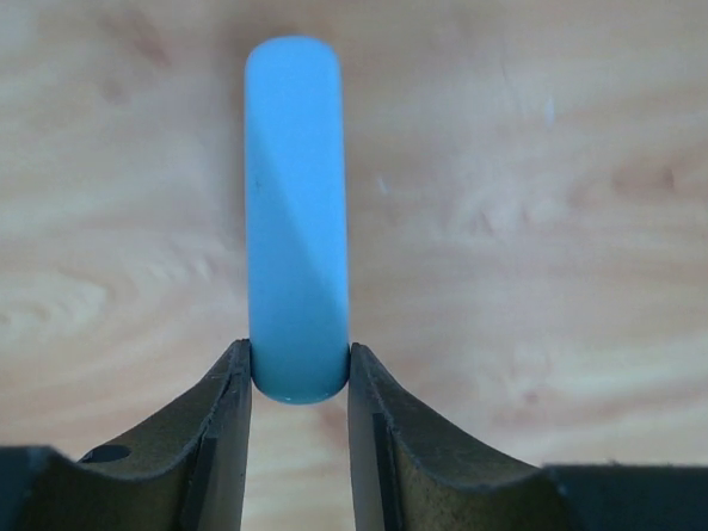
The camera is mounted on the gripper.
estimated width of the pale blue block: 1.0 inches.
the pale blue block size along longest axis: 3.9 inches.
